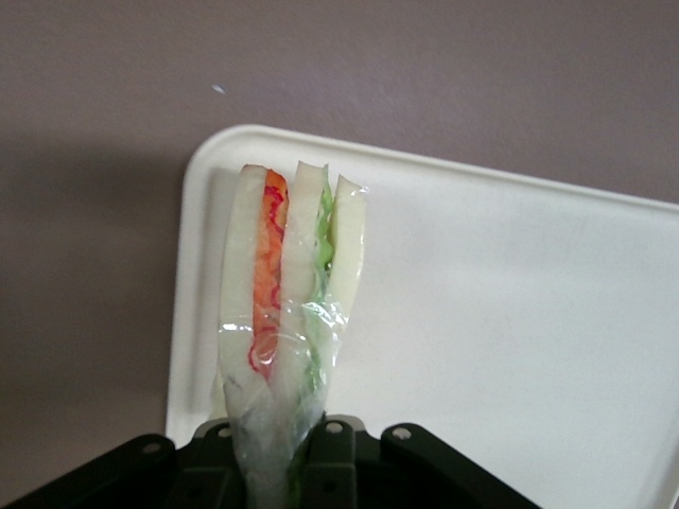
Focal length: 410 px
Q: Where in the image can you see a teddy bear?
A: Teddy bear not visible
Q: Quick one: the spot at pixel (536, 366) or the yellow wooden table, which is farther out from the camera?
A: Not in frame
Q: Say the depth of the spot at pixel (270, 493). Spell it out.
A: Eleven centimetres
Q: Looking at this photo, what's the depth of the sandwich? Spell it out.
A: Thirteen centimetres
